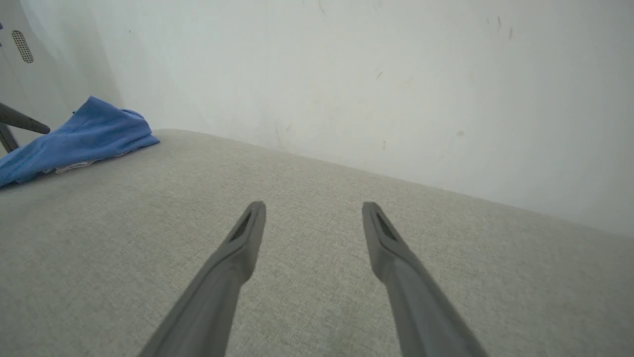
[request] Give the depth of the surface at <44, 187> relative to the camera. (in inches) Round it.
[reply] 12in.
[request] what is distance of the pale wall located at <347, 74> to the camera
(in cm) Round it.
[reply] 46cm.
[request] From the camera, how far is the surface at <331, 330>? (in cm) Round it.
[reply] 14cm.
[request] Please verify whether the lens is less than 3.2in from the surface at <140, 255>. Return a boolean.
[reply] False
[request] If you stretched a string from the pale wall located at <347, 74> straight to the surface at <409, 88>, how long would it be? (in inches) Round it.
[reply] 5in.
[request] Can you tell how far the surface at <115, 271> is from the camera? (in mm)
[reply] 177mm.
